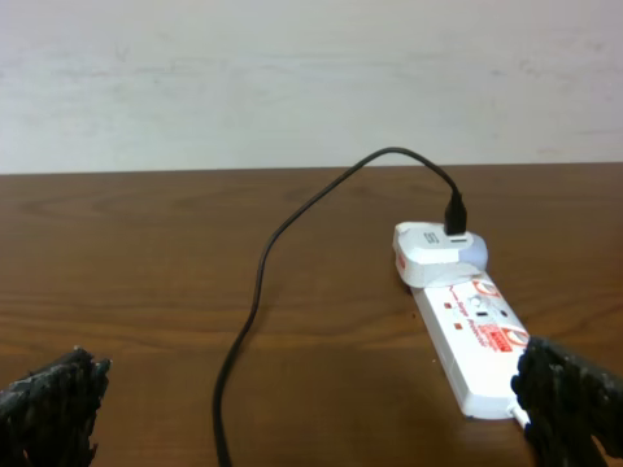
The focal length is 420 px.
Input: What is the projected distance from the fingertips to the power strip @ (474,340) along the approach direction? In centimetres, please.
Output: 16.6 centimetres
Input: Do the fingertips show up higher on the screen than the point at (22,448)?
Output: yes
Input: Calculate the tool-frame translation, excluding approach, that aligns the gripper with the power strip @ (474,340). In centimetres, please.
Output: right by 12.4 centimetres, down by 12.1 centimetres
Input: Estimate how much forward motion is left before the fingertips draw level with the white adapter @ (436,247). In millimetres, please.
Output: 232 millimetres
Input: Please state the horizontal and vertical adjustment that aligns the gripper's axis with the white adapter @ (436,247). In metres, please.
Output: right by 0.111 metres, down by 0.081 metres
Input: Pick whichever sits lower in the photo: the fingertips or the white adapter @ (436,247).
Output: the fingertips
